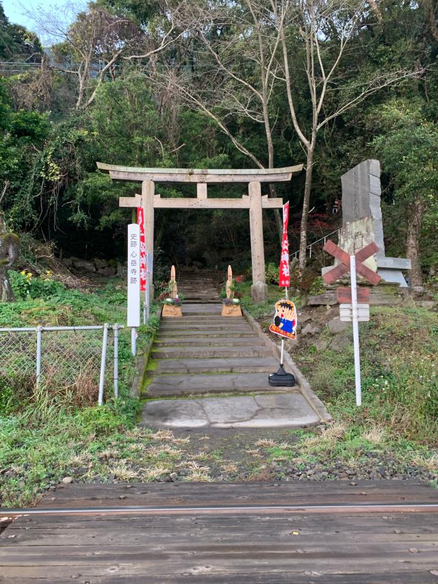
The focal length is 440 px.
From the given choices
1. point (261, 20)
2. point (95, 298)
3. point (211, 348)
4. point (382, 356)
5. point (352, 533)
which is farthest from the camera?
point (261, 20)

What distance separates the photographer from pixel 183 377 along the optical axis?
7250 millimetres

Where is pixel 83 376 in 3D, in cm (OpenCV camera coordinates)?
(-165, 103, 536)

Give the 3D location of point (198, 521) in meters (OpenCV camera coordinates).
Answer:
(-0.14, 1.55, 2.96)

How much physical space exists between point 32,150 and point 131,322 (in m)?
11.2

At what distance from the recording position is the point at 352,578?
2346mm

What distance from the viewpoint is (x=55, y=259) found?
14953 mm

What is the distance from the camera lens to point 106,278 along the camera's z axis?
17.8 metres

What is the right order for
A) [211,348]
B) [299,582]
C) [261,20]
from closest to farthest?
[299,582] → [211,348] → [261,20]

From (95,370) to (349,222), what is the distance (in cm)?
778

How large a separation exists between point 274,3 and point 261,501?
14744mm

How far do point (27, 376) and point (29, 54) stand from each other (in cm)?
2115

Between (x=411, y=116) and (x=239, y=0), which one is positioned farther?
(x=239, y=0)

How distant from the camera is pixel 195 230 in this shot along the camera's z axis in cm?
2036

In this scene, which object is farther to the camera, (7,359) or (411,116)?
(411,116)

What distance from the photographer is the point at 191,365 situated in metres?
7.74

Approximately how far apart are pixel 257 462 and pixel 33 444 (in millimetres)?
2241

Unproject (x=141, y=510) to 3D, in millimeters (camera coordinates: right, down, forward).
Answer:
(-555, 1560, 3133)

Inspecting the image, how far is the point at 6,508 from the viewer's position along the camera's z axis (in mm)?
3299

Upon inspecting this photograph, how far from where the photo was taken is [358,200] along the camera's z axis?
35.2 ft

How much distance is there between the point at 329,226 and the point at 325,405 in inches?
498

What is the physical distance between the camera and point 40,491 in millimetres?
3539

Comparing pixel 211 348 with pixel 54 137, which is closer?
pixel 211 348
